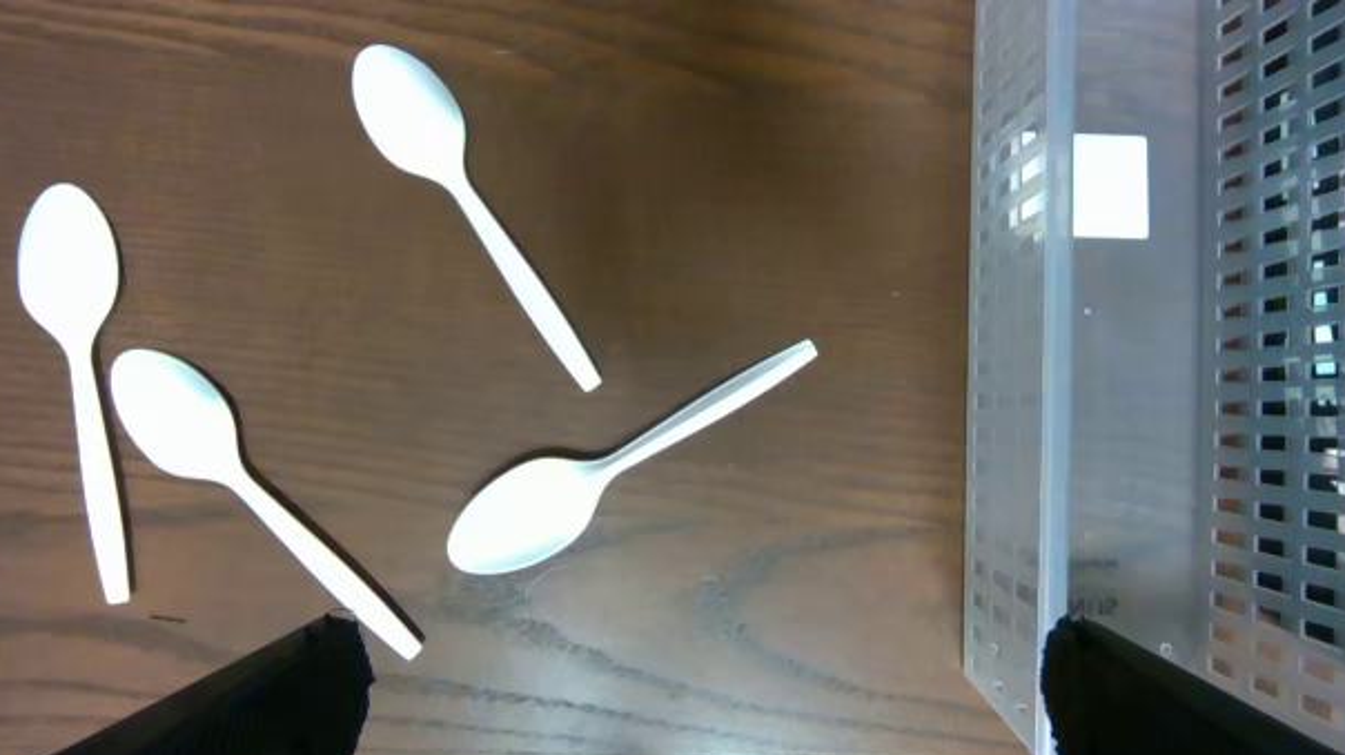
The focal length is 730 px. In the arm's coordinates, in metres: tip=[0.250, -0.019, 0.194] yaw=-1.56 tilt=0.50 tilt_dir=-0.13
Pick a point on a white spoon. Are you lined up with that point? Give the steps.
White spoon: at (174, 413)
Going straight down, the gripper lands at: (659, 502)
Offset right in the picture ≈ -0.195 m
Offset up in the picture ≈ 0.035 m
Picture right, in the arm's axes = (cos(yaw), sin(yaw)) = (cos(-1.56), sin(-1.56)) = (0.011, -1.000)
Picture up, in the arm's axes = (-sin(yaw), cos(yaw)) = (1.000, 0.011)
Move = offset right · picture right + offset up · picture up = -0.195 · (0.011, -1.000) + 0.035 · (1.000, 0.011) = (0.033, 0.195) m
Target = tip + move = (0.250, -0.019) + (0.033, 0.195) = (0.283, 0.176) m
Length of the move = √(0.033² + 0.195²) = 0.198 m
Lined up (within 0.02 m)? 0.198 ≥ 0.02, so no
